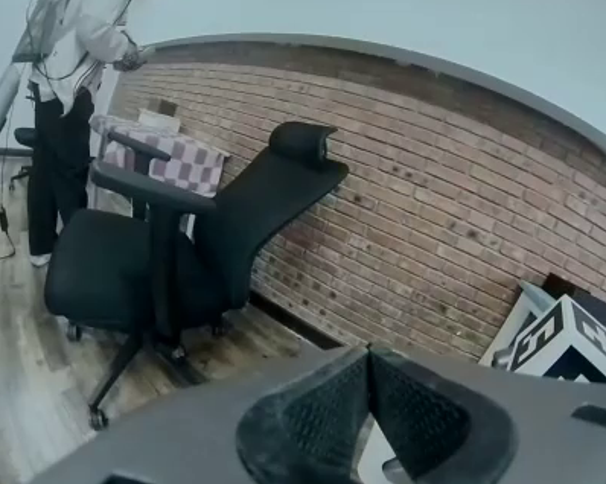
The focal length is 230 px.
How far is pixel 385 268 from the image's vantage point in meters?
0.946

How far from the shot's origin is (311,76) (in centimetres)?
101.2

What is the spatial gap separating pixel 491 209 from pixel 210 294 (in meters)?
1.032

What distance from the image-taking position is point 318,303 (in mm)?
1138

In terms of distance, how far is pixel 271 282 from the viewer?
49.86 inches

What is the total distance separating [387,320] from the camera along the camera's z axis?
97.3 centimetres

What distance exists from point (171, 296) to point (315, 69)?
1.140m

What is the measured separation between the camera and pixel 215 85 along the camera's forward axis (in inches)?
53.15

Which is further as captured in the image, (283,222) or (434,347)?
(434,347)

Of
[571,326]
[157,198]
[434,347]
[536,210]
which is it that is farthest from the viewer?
[434,347]

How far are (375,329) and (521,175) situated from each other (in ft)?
3.061

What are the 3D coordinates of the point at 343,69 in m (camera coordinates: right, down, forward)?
(0.151, -0.821, 0.926)

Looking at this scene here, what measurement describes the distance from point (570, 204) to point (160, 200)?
1281 mm

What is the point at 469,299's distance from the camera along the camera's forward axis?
77.8 centimetres

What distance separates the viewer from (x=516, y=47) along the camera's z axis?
1.445 ft

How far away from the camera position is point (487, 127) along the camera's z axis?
2.148 ft

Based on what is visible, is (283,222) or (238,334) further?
(238,334)

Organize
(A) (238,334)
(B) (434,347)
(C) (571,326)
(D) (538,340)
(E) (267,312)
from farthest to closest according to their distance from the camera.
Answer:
(E) (267,312) → (A) (238,334) → (B) (434,347) → (D) (538,340) → (C) (571,326)

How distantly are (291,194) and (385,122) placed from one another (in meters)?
0.529

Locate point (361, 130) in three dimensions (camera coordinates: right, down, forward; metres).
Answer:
(0.240, -0.495, 0.923)

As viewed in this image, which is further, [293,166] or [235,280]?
[293,166]

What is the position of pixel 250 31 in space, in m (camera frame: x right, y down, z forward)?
(-0.359, -1.139, 1.022)

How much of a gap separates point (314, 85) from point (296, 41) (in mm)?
269
